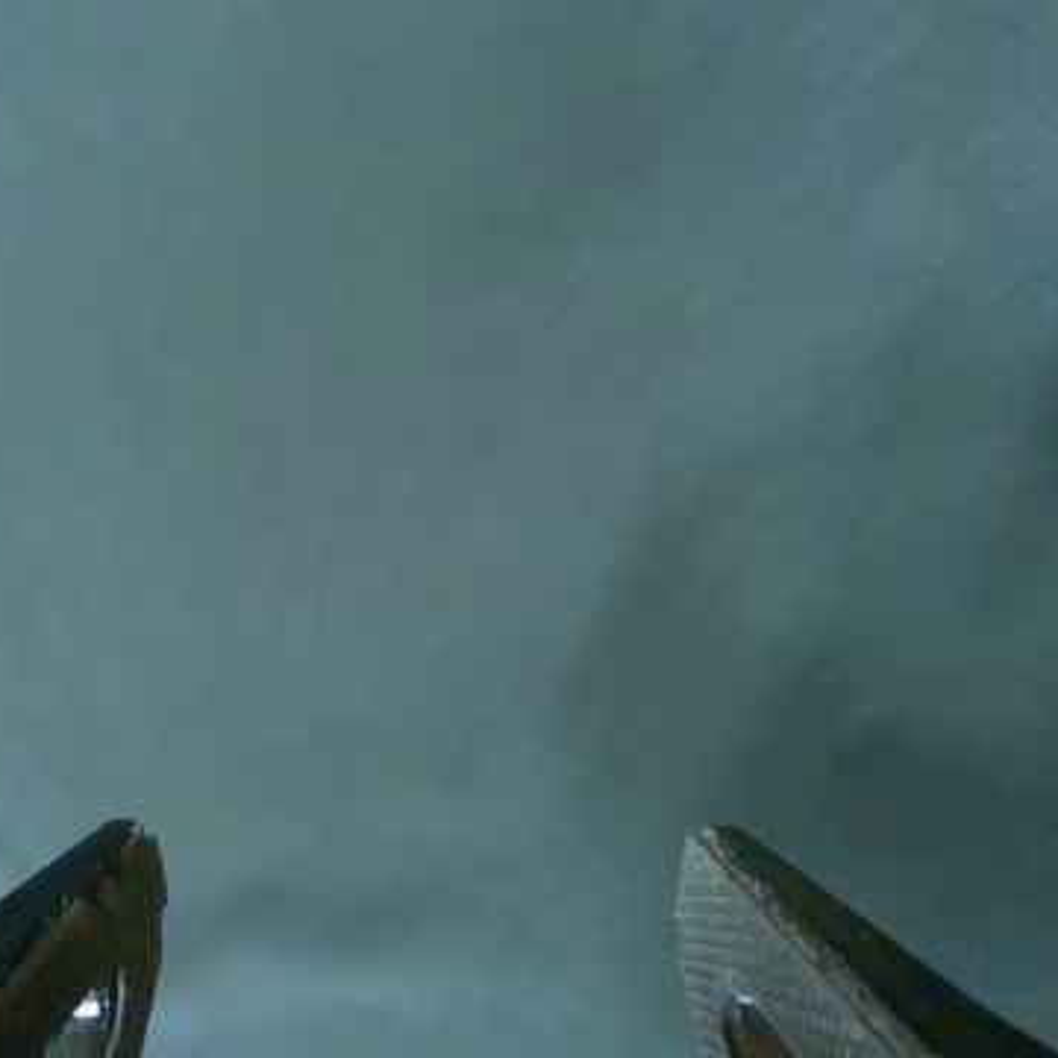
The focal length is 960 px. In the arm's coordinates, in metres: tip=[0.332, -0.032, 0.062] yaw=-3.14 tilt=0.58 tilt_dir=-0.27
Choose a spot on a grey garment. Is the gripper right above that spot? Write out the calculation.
Grey garment: at (415, 442)
Where the gripper would land: (652, 646)
Offset right in the image ~ -0.046 m
Offset up in the image ~ 0.028 m
Image right, in the arm's axes = (cos(yaw), sin(yaw)) = (cos(-3.14), sin(-3.14)) = (-1.000, -0.002)
Image up, in the arm's axes = (-sin(yaw), cos(yaw)) = (0.002, -1.000)
Move = offset right * image right + offset up * image up = -0.046 * (-1.000, -0.002) + 0.028 * (0.002, -1.000) = (0.046, -0.028) m
Goal = tip + move = (0.332, -0.032) + (0.046, -0.028) = (0.378, -0.060) m
Distance to move = sqrt(0.046**2 + (-0.028)**2) = 0.054 m
Lined up (within 0.02 m)? 0.054 >= 0.02, so no
